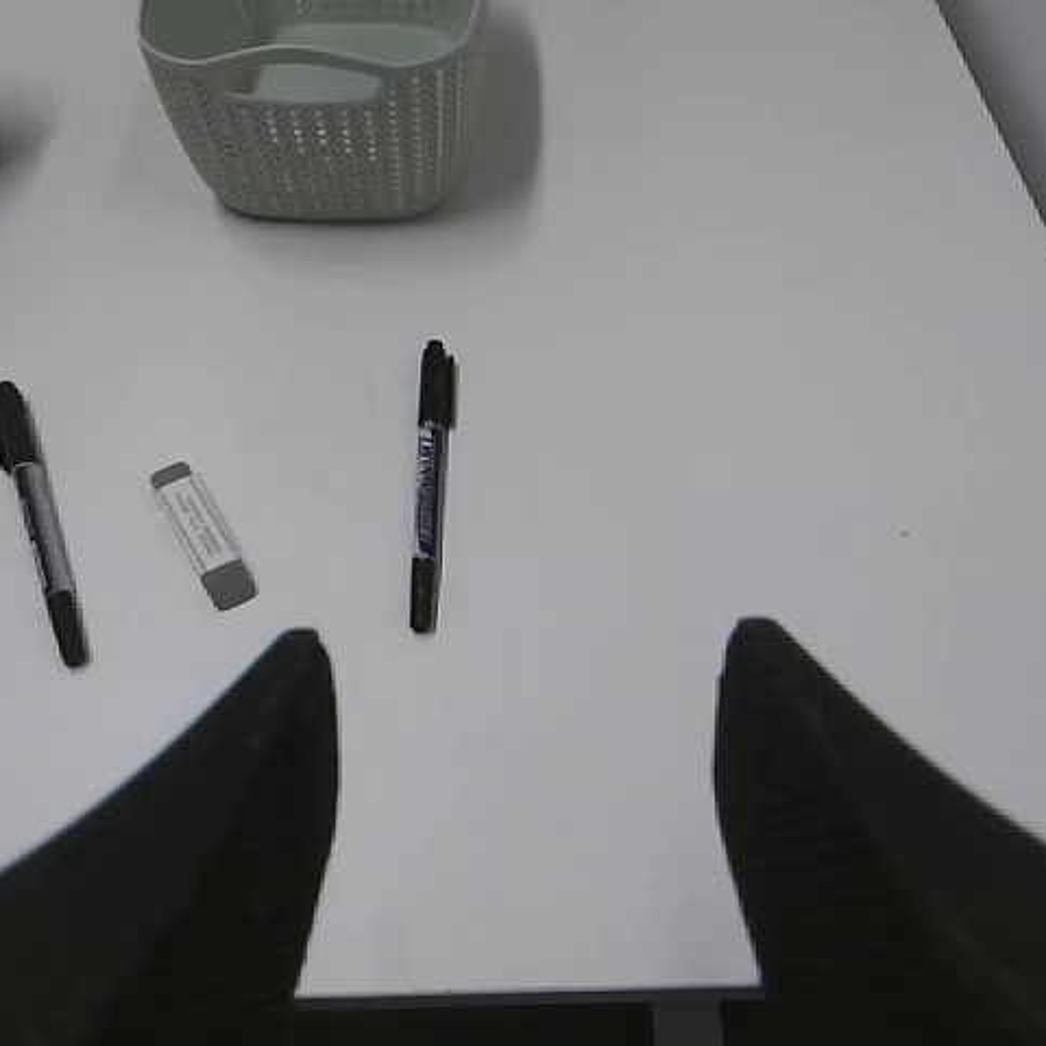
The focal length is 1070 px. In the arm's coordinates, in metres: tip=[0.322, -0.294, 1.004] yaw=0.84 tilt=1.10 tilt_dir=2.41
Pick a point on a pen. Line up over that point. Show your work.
Pen: pixel (428, 484)
Spot straight below the gripper: below the image
Gap right in the image ≈ -0.037 m
Gap up in the image ≈ 0.198 m
Image right, in the arm's axes = (cos(yaw), sin(yaw)) = (cos(0.84), sin(0.84)) = (0.667, 0.745)
Image up, in the arm's axes = (-sin(yaw), cos(yaw)) = (-0.745, 0.667)
Move = gap right * image right + gap up * image up = -0.037 * (0.667, 0.745) + 0.198 * (-0.745, 0.667) = (-0.172, 0.105) m
Goal = tip + move = (0.322, -0.294) + (-0.172, 0.105) = (0.150, -0.189) m
Distance to move = sqrt((-0.172)^2 + 0.105^2) = 0.202 m
Lined up before moving (within 0.02 m)? 0.202 >= 0.02, so no
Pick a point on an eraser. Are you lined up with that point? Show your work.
Eraser: pixel (201, 534)
Spot straight below the gripper: below the image
Gap right in the image ≈ -0.117 m
Gap up in the image ≈ 0.174 m
Image right, in the arm's axes = (cos(yaw), sin(yaw)) = (cos(0.84), sin(0.84)) = (0.667, 0.745)
Image up, in the arm's axes = (-sin(yaw), cos(yaw)) = (-0.745, 0.667)
Move = gap right * image right + gap up * image up = -0.117 * (0.667, 0.745) + 0.174 * (-0.745, 0.667) = (-0.208, 0.029) m
Goal = tip + move = (0.322, -0.294) + (-0.208, 0.029) = (0.114, -0.265) m
Distance to move = sqrt((-0.208)^2 + 0.029^2) = 0.210 m
Lined up (within 0.02 m)? 0.210 >= 0.02, so no
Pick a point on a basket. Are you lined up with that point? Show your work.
Basket: pixel (321, 107)
Spot straight below the gripper: below the image
Gap right in the image ≈ -0.082 m
Gap up in the image ≈ 0.349 m
Image right, in the arm's axes = (cos(yaw), sin(yaw)) = (cos(0.84), sin(0.84)) = (0.667, 0.745)
Image up, in the arm's axes = (-sin(yaw), cos(yaw)) = (-0.745, 0.667)
Move = gap right * image right + gap up * image up = -0.082 * (0.667, 0.745) + 0.349 * (-0.745, 0.667) = (-0.315, 0.172) m
Goal = tip + move = (0.322, -0.294) + (-0.315, 0.172) = (0.007, -0.122) m
Distance to move = sqrt((-0.315)^2 + 0.172^2) = 0.359 m
Lined up (within 0.02 m)? 0.359 >= 0.02, so no
